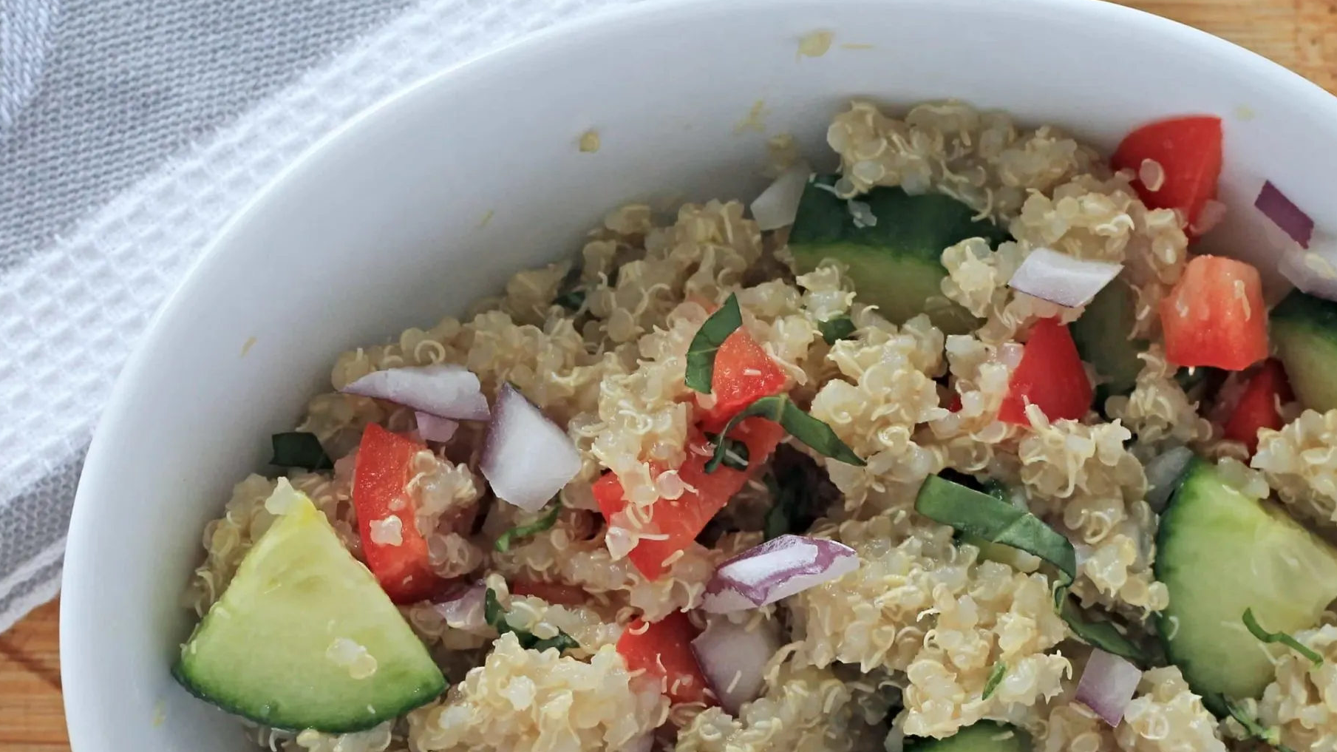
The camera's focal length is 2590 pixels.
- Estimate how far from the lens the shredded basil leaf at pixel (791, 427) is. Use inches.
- Around 12.5 inches.
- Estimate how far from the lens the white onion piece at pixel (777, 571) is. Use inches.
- Around 12.5 inches.
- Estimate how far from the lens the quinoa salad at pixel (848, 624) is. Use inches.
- Around 12.3 inches.
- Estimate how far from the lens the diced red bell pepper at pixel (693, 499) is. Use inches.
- Around 12.6 inches.
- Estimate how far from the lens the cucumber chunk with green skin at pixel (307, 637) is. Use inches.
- Around 12.3 inches.
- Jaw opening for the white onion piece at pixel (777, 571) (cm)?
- Approximately 0.7 centimetres.
